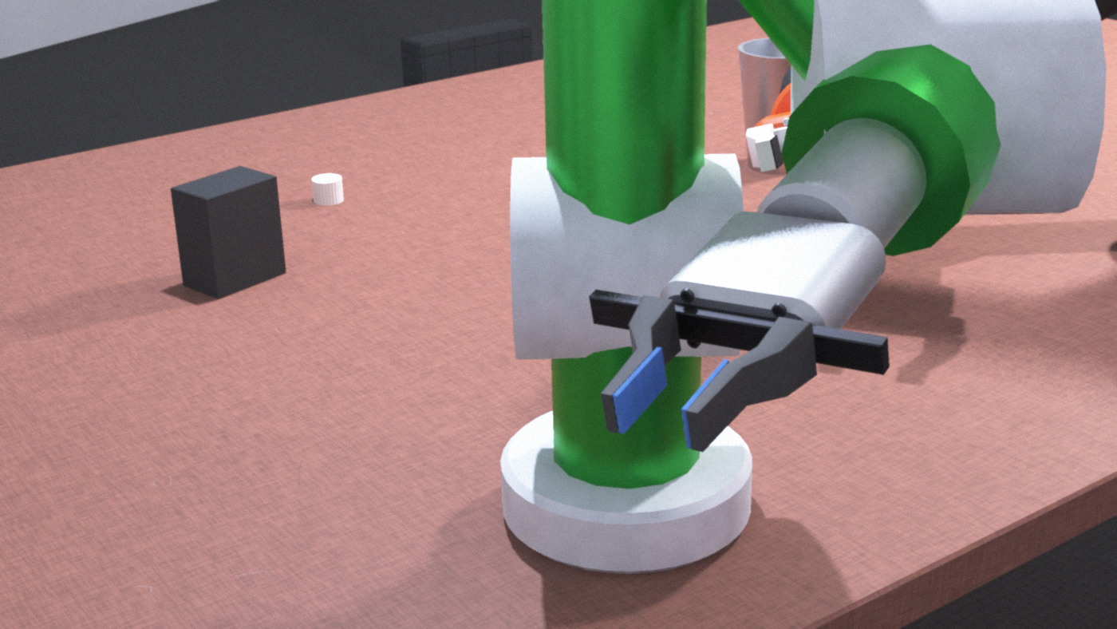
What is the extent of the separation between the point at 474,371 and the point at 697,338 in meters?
0.47

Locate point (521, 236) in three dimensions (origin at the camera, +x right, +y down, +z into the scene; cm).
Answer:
(-1.7, -3.6, 71.1)

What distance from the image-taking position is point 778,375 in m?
0.48

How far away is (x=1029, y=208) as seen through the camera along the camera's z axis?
63.2cm

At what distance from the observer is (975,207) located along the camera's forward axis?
629 millimetres

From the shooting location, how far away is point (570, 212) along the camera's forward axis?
2.341 feet

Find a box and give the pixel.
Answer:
[228, 231]

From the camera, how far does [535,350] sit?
738 millimetres

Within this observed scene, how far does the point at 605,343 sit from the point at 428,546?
149mm

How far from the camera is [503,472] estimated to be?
79.3 centimetres

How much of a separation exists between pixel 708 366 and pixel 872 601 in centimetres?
26.5

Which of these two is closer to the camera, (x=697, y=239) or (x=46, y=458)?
(x=697, y=239)

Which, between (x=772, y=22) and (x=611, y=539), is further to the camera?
(x=611, y=539)

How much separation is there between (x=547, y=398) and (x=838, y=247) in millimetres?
436

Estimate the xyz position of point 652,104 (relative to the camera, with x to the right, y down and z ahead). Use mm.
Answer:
(43, -95, 693)

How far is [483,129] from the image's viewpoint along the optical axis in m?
1.47

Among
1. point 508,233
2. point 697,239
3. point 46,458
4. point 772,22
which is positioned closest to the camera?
point 772,22

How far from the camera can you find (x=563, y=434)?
0.78 metres
